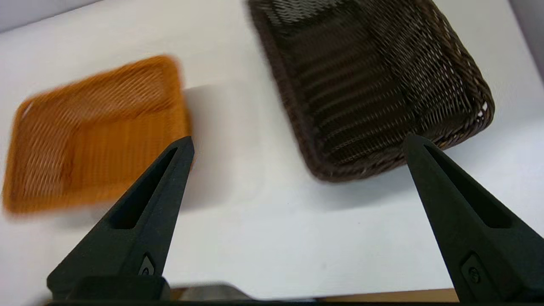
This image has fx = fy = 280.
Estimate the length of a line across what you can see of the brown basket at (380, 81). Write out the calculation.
Real size ≈ 20.2 cm
Edge pixels: (282, 98), (456, 35)
Apparent size = √((456 - 282)² + (98 - 35)²) = 185 px
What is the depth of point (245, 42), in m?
0.47
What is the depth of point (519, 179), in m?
0.32
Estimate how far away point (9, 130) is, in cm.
54.6
